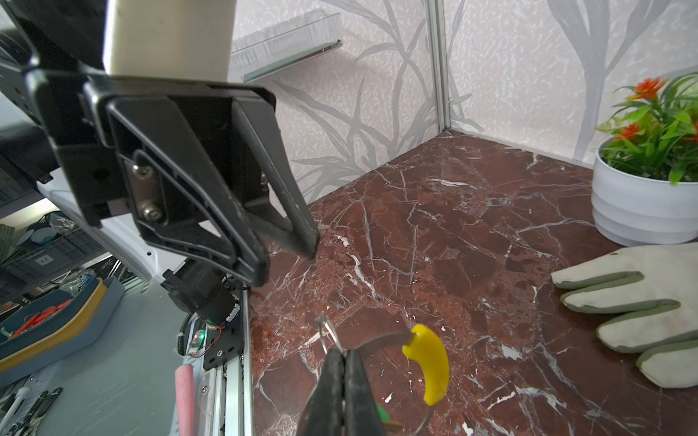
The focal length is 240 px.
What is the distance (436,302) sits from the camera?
0.38m

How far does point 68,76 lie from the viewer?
9.4cm

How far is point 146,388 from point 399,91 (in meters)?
0.89

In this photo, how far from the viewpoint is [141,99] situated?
0.307 feet

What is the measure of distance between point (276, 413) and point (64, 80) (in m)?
0.39

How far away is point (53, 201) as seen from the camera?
32.7 centimetres

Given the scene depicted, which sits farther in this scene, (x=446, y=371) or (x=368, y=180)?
(x=368, y=180)

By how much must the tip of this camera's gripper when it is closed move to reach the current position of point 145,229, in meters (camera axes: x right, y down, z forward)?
(-0.092, -0.046, 0.023)

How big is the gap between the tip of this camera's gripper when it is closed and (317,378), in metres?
0.31

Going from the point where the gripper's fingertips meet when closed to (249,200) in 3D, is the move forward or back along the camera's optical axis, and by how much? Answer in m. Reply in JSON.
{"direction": "forward", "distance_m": 0.049}

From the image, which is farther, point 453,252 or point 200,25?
point 453,252

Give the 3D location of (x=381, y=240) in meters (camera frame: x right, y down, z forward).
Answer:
(0.086, 0.041, 0.516)

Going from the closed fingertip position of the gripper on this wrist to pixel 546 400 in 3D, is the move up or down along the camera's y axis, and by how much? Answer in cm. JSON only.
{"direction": "down", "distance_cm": 12.8}

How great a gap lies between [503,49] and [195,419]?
89.6 centimetres

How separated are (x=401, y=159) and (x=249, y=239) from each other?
709 millimetres

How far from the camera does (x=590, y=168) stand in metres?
0.47

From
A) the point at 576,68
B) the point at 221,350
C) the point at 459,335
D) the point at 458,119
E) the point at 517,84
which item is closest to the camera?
the point at 459,335

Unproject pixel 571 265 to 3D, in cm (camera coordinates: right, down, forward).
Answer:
(33.1, 6.0, 35.0)

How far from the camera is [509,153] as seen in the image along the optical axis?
0.59m

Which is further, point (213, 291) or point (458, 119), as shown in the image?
point (458, 119)

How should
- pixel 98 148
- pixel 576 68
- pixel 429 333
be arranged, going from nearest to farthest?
pixel 98 148 → pixel 429 333 → pixel 576 68

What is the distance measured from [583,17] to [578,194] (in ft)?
0.93

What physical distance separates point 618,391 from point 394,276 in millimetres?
274

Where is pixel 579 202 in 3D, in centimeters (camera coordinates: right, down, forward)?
(41.2, -2.8, 42.2)

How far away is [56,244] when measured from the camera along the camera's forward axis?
1599 millimetres

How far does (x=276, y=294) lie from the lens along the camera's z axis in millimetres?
503

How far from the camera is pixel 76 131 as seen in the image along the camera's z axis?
0.10 metres
